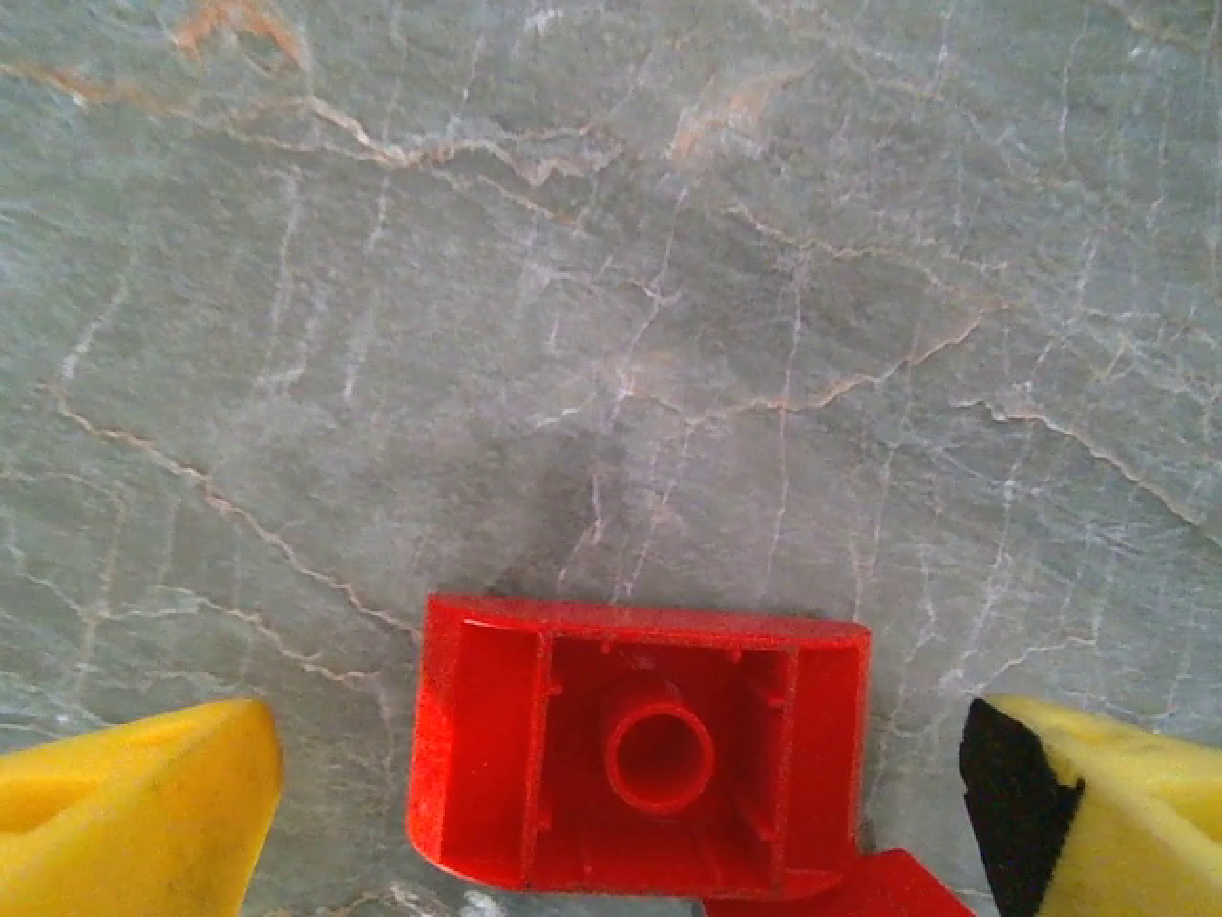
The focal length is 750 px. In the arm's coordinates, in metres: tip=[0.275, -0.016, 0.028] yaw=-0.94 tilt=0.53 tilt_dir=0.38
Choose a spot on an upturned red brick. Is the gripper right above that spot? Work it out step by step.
Upturned red brick: pixel (640, 746)
Going straight down, the gripper lands at: (611, 738)
Error right in the image ~ 0.004 m
Error up in the image ~ -0.002 m
Image right, in the arm's axes = (cos(yaw), sin(yaw)) = (cos(-0.94), sin(-0.94)) = (0.590, -0.808)
Image up, in the arm's axes = (-sin(yaw), cos(yaw)) = (0.808, 0.590)
Move = error right * image right + error up * image up = 0.004 * (0.590, -0.808) + (-0.002) * (0.808, 0.590) = (0.001, -0.004) m
Goal = tip + move = (0.275, -0.016) + (0.001, -0.004) = (0.276, -0.020) m
Distance to move = sqrt(0.001**2 + (-0.004)**2) = 0.004 m
Lined up (within 0.02 m)? 0.004 < 0.02, so yes
